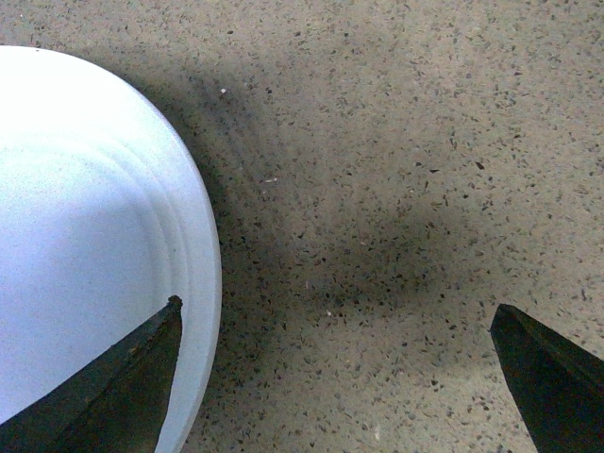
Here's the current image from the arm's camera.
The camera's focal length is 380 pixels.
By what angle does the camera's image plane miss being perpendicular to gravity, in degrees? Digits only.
15

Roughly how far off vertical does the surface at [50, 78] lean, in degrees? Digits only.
64

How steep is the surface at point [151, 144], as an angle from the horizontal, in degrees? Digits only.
15

